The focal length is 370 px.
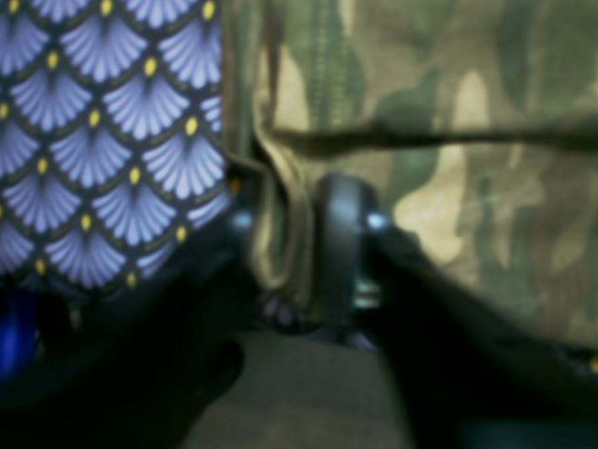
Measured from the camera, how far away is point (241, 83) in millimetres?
120

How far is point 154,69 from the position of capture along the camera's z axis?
0.430 feet

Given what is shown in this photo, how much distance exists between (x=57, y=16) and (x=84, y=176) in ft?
0.200

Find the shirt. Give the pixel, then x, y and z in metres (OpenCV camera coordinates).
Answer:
(466, 180), at (0.050, -0.013, 0.110)

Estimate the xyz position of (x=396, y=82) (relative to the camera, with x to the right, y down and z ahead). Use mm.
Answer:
(29, -42, 109)

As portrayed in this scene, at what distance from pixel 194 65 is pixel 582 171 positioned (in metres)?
0.128

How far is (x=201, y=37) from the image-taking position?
0.128m

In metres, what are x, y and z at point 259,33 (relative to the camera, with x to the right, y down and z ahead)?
(-0.013, -0.062, 0.119)

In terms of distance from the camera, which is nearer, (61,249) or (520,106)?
(520,106)

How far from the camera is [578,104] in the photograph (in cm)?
10.2

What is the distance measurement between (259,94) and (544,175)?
8.9 cm

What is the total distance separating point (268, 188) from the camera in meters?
0.110

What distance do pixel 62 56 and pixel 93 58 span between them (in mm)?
13

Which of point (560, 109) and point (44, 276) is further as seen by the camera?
point (44, 276)

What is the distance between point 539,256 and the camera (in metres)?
0.109

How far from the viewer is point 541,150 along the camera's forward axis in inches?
4.24

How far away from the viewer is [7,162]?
14.1 cm
